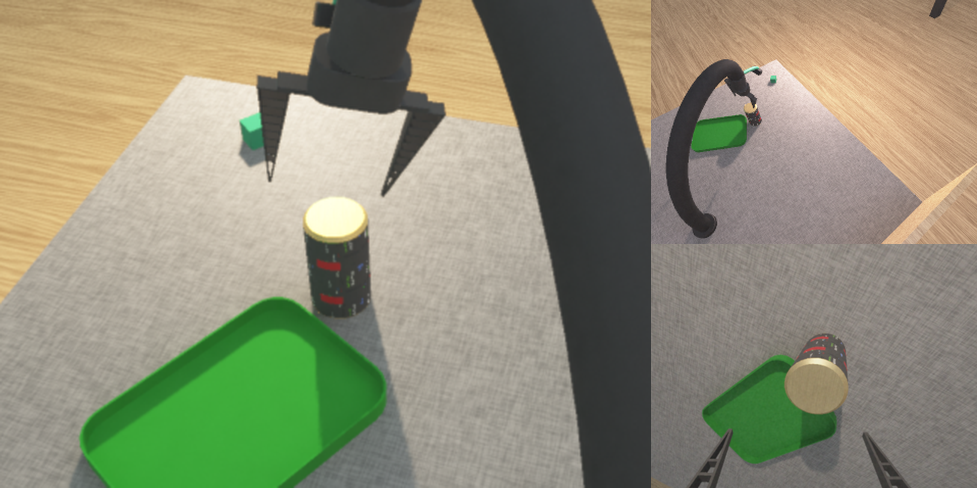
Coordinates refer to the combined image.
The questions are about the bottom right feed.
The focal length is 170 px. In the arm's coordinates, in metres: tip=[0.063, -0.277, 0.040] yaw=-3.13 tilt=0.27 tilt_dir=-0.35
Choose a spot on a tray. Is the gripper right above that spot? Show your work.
Tray: at (766, 415)
Spot straight below the gripper: (808, 399)
Gap right in the image ~ -0.099 m
Gap up in the image ~ -0.137 m
Image right, in the arm's axes = (cos(yaw), sin(yaw)) = (cos(-3.13), sin(-3.13)) = (-1.000, -0.012)
Image up, in the arm's axes = (-sin(yaw), cos(yaw)) = (0.012, -1.000)
Move = gap right * image right + gap up * image up = -0.099 * (-1.000, -0.012) + (-0.137) * (0.012, -1.000) = (0.097, 0.138) m
Goal = tip + move = (0.063, -0.277) + (0.097, 0.138) = (0.160, -0.139) m
Length of the move = sqrt(0.097**2 + 0.138**2) = 0.169 m
Lined up (within 0.02 m)? 0.169 >= 0.02, so no
